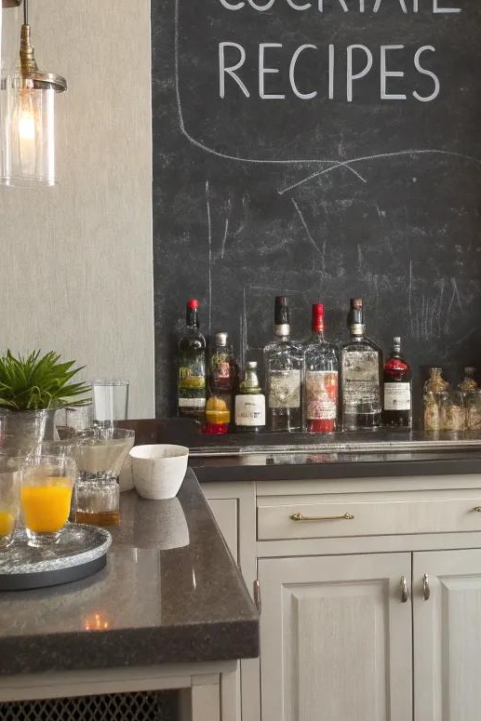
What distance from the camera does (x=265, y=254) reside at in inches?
131

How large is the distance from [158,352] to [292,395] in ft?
1.32

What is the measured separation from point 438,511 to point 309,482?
0.32 meters

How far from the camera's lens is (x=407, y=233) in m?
3.38

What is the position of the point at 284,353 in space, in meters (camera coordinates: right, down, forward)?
(0.13, -0.02, 3.31)

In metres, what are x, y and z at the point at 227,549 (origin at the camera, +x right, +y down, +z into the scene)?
(-0.02, 0.26, 1.59)

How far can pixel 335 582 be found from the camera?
2.69m

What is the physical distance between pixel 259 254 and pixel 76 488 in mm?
1615

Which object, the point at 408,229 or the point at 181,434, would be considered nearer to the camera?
the point at 181,434

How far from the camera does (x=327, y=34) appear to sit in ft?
11.0

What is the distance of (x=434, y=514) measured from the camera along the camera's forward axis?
2.71 meters

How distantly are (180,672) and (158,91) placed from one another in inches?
90.5

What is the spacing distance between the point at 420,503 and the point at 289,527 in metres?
0.32

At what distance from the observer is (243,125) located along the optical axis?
3.32 metres

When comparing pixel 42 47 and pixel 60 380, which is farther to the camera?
pixel 42 47

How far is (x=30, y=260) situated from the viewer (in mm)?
3000

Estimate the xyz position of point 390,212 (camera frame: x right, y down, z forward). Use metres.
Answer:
(0.45, -0.44, 3.37)

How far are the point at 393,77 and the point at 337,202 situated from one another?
41cm

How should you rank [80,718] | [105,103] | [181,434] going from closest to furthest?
[80,718] < [181,434] < [105,103]

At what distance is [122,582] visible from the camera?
145cm

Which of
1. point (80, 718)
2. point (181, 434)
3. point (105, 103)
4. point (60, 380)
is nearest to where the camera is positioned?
point (80, 718)

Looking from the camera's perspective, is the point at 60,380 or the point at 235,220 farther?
the point at 235,220

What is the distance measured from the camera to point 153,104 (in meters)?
3.30
